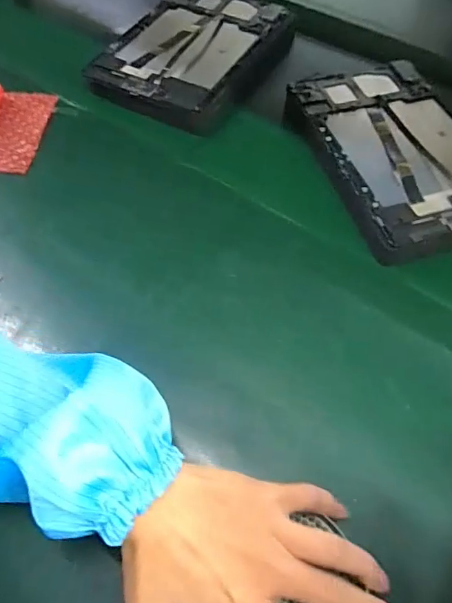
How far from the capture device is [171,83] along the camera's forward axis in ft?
1.653

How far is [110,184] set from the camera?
0.506 meters

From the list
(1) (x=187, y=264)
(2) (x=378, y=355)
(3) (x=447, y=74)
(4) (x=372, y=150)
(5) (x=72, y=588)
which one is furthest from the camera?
(3) (x=447, y=74)

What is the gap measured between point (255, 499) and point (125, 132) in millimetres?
393

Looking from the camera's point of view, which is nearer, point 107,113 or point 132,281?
point 107,113

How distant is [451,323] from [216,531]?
0.252 meters

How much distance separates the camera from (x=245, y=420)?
1.121ft

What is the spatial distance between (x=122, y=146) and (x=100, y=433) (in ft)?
1.140

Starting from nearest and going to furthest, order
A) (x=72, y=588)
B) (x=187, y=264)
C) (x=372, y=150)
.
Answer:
(x=72, y=588)
(x=372, y=150)
(x=187, y=264)

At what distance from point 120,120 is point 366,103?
0.260 m

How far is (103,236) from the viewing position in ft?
1.795

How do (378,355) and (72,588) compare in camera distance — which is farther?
(378,355)

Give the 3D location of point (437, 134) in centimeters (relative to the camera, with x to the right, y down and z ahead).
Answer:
(20.9, -16.6, 47.3)

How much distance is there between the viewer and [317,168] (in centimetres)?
46.1

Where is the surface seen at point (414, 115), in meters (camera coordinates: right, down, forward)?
(0.196, -0.194, 0.498)

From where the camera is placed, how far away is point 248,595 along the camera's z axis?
23.4 centimetres

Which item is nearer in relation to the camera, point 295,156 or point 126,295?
point 295,156

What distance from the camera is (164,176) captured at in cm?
48.7

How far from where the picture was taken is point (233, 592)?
0.234 metres

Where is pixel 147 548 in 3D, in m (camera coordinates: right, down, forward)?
(-0.042, 0.131, 0.241)

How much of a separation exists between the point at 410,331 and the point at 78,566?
0.979ft

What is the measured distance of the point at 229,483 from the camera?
26.9cm

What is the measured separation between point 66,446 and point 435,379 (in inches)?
10.55
